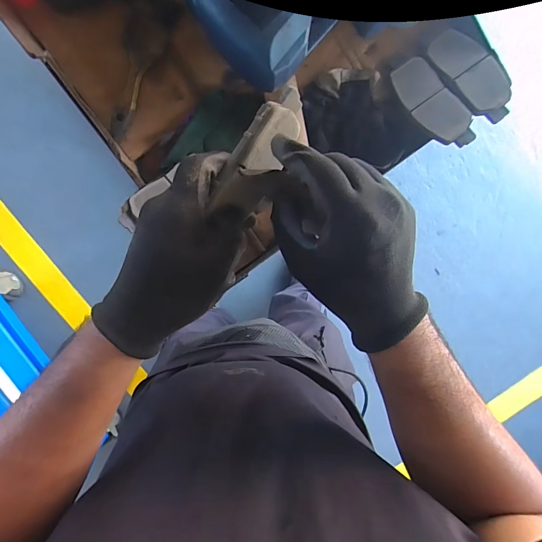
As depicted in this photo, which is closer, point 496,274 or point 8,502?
point 8,502

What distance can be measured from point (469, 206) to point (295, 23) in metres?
1.207

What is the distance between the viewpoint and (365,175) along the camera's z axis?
0.232m

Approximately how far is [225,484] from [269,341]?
29.2 centimetres

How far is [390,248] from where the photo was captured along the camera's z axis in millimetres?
226

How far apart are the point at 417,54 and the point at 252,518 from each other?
1.748 feet

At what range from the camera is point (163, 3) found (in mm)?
434

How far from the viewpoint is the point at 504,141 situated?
4.288 feet

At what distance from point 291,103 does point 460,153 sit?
120.4cm

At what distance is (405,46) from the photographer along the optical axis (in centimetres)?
46.4

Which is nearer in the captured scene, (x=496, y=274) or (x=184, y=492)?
(x=184, y=492)

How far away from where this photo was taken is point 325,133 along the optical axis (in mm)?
469

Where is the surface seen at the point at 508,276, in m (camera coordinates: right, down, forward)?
(0.954, 0.023, 1.419)

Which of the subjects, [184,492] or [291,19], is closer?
[184,492]

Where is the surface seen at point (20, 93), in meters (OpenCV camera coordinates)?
(-0.889, -0.629, 1.252)

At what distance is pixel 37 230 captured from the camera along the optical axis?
1.306 meters

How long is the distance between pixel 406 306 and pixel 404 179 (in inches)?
45.07

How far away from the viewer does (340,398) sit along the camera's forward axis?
1.673 ft

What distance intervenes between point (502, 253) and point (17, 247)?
185.0cm

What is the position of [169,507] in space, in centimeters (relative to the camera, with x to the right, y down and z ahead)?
(-6.0, 14.0, 20.9)

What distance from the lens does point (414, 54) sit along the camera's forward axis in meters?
0.459

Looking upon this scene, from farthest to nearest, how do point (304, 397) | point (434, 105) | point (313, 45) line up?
point (434, 105)
point (313, 45)
point (304, 397)

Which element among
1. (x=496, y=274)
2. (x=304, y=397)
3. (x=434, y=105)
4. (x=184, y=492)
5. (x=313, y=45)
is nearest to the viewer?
(x=184, y=492)
